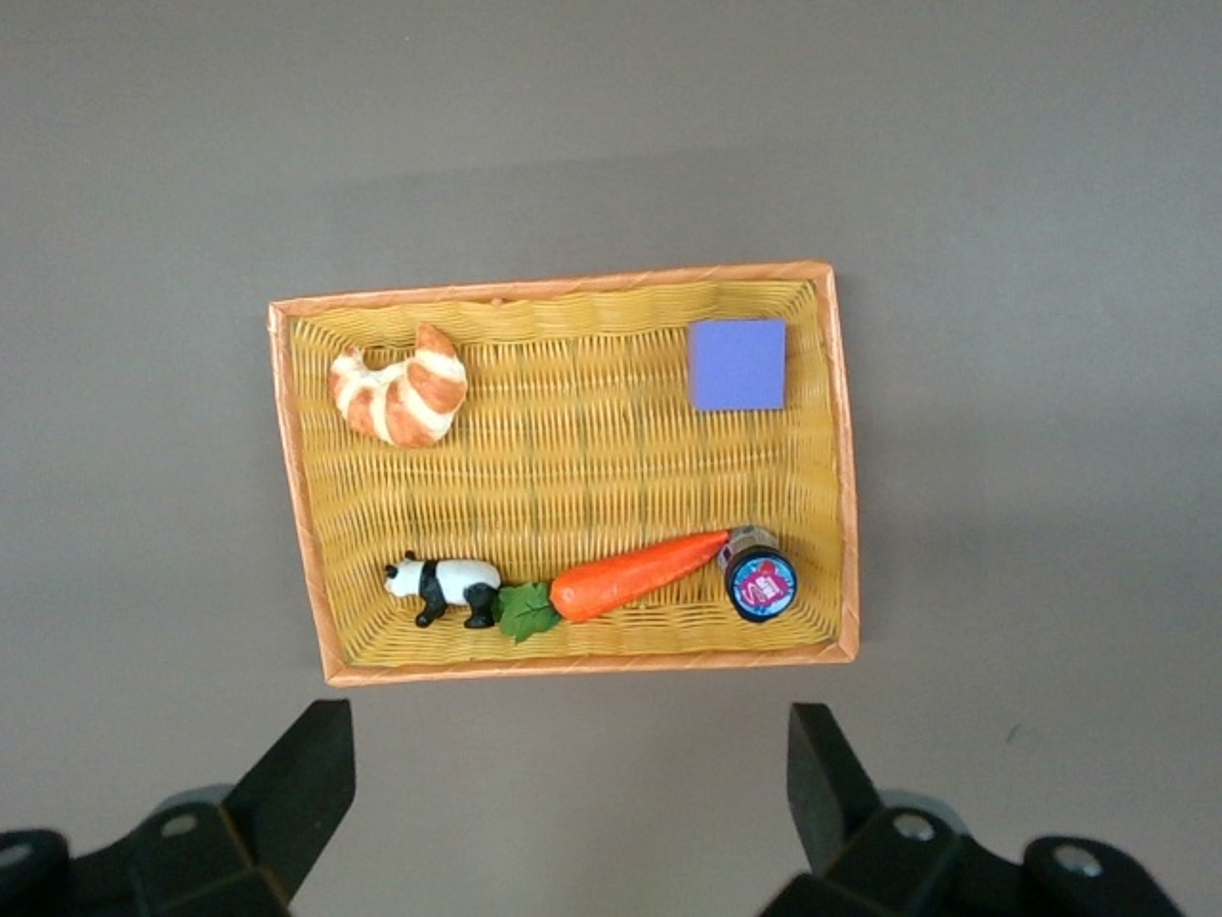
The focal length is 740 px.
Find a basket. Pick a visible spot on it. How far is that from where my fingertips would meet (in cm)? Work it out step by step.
Where the fingertips would meet: at (570, 746), depth: about 16.4 cm
Basket: at (579, 457), depth: about 58.5 cm
Ahead = object depth - fingertip depth = 58.5 - 16.4 = 42.1 cm
Right of the fingertips: about -1.9 cm
Down from the fingertips: about -6.9 cm
Distance = sqrt(ahead^2 + right^2 + down^2) = sqrt(42.1^2 + (-1.9)^2 + (-6.9)^2) = 42.7 cm
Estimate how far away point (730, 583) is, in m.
0.509
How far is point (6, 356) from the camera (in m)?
0.596
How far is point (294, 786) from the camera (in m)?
0.124
